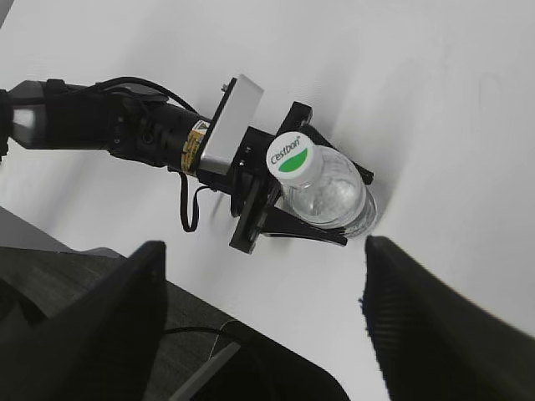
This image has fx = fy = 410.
Question for the scene: gripper goes 13 cm ahead in its facing direction — is the bottle still beyond it?
[A] Yes
[B] No
Answer: [A]
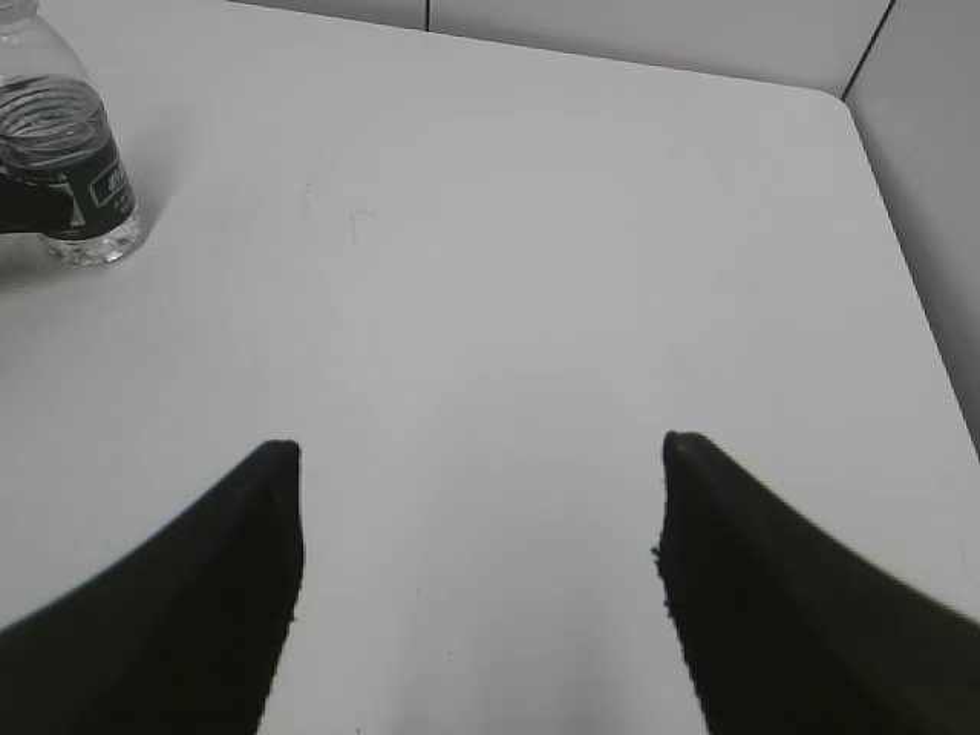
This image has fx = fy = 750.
Question for the scene: gripper goes 50 cm ahead in its facing direction — is the bottle still beyond it?
[A] No
[B] Yes
Answer: [A]
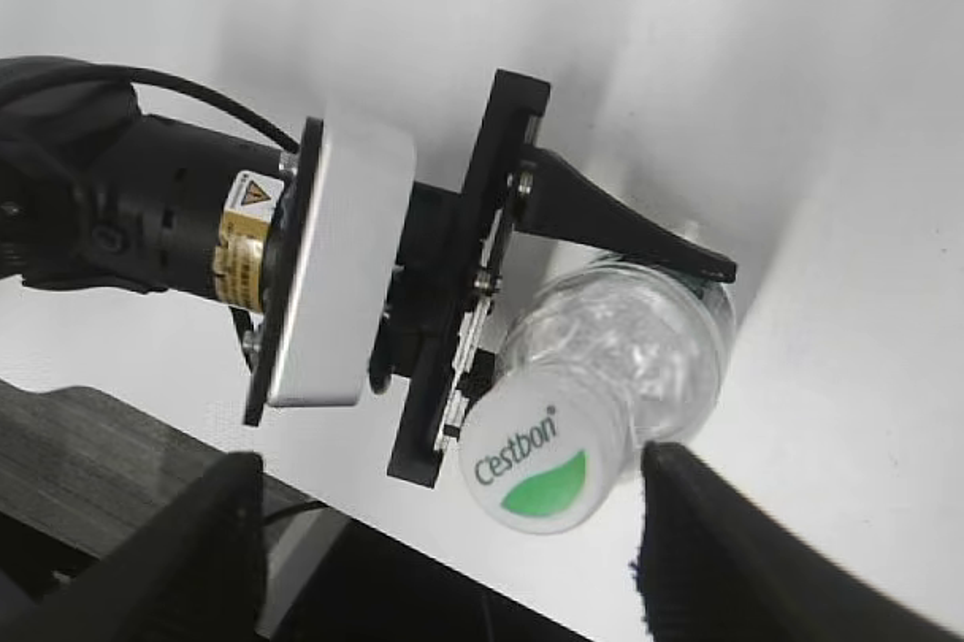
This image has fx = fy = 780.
Question for the scene: gripper goes 1 cm ahead in its facing direction — is the white cap still beyond it?
[A] Yes
[B] No
Answer: [A]
